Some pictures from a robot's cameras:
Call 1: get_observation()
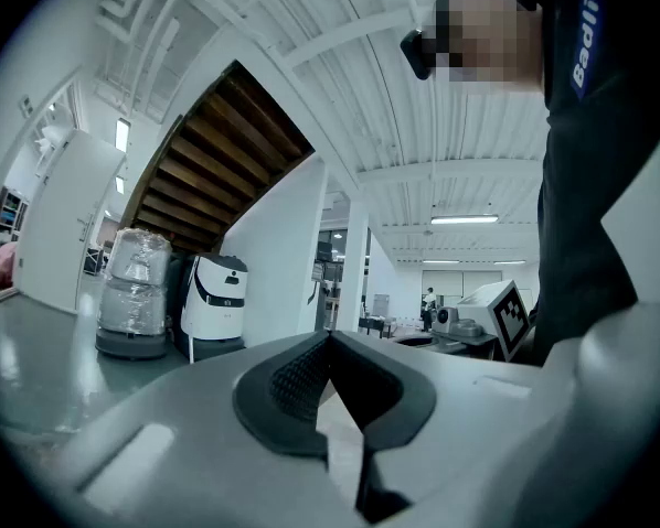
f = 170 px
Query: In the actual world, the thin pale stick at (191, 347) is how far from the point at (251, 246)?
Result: 1.49 m
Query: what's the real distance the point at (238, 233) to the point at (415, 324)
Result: 6.42 m
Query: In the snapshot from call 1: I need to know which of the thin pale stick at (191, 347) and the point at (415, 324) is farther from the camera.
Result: the point at (415, 324)
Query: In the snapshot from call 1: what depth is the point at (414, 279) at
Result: 6.15 m
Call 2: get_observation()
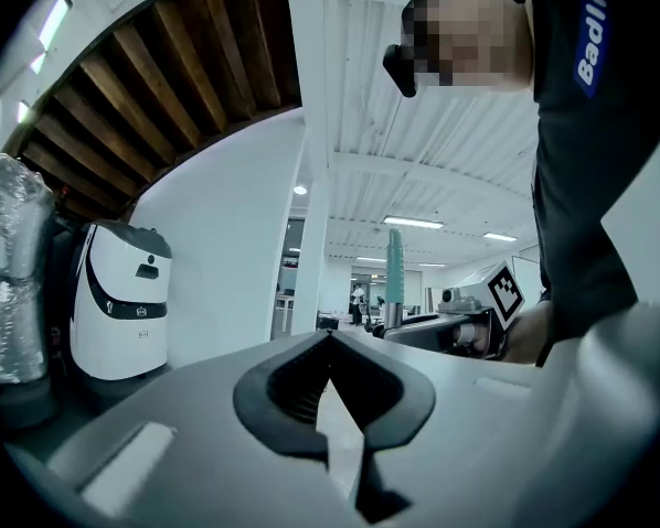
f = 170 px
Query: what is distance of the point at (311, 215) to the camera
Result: 2.00 m
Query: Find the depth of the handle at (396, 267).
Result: 0.20 m
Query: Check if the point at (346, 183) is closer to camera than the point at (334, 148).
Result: no
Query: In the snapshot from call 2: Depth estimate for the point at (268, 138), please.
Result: 1.20 m
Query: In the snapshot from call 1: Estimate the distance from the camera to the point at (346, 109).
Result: 1.25 m
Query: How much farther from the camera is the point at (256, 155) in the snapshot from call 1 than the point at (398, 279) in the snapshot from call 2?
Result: 1.36 m
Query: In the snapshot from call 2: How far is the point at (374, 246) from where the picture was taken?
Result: 4.78 m
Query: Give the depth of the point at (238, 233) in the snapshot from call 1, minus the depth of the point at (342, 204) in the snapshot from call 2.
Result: -0.88 m
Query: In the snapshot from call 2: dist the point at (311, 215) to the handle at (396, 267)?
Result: 1.92 m
